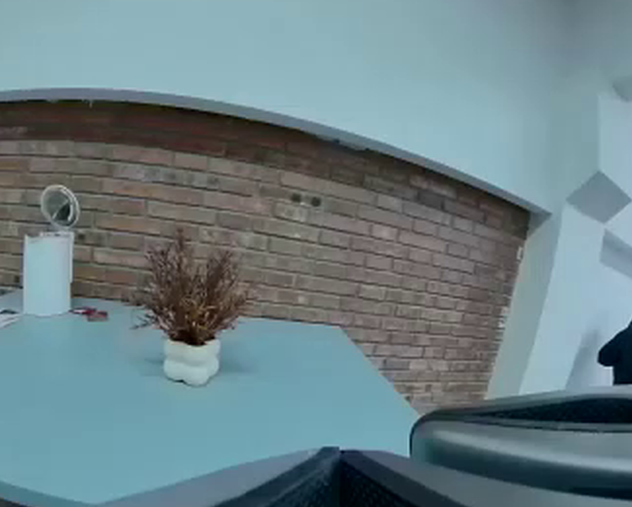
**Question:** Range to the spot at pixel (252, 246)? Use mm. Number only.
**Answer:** 1006

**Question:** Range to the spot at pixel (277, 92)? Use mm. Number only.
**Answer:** 871

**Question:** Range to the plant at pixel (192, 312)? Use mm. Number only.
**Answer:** 456

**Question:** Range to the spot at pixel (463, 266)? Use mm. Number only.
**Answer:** 1202

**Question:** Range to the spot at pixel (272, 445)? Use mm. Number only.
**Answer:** 355

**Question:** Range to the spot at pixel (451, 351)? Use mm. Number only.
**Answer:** 1217

